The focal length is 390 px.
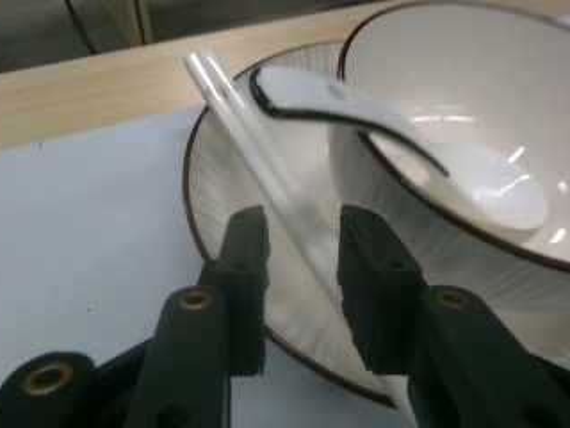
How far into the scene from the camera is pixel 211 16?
152.1 centimetres

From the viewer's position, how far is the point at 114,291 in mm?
143

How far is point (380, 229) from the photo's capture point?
0.292 feet

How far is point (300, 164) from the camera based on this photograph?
7.22 inches

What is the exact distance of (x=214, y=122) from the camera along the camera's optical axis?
165 mm

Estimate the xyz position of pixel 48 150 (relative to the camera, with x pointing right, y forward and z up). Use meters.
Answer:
(-0.114, 0.179, 0.031)

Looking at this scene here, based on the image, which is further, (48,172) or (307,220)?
(48,172)

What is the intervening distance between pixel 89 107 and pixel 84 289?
0.140m

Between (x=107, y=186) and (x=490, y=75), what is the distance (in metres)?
0.167

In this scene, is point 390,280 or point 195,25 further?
point 195,25

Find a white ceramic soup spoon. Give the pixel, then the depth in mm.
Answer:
(387, 125), 101 mm

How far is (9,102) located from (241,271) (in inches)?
9.35

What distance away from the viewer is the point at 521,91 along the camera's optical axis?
154 millimetres

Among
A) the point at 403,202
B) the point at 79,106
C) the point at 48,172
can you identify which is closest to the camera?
the point at 403,202

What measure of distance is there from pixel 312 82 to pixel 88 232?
11.6 cm

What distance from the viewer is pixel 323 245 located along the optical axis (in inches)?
4.18

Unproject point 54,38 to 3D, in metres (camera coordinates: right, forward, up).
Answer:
(-0.836, 1.342, 0.637)

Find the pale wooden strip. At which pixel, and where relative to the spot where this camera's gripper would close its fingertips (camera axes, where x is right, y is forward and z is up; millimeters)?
[22, 100], offset (-168, 117, 77)

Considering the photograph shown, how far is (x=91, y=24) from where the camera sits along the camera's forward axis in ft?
4.580
